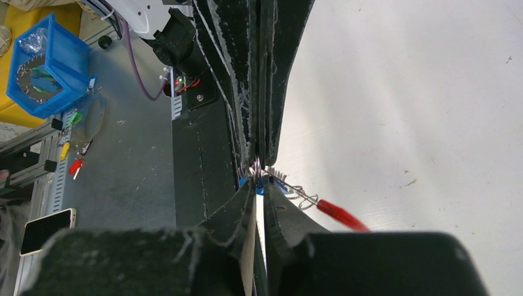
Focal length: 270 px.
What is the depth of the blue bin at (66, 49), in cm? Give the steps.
Real size ≈ 24.5 cm
Edge pixels: (17, 103), (77, 37)
Apparent size = √((77 - 17)² + (103 - 37)²) = 89 px
Distance from the camera = focal length × real size / apparent size = 270 × 24.5 / 89 = 74.3 cm
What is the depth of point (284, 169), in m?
0.435
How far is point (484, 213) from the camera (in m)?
0.318
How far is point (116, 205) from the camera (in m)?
0.563
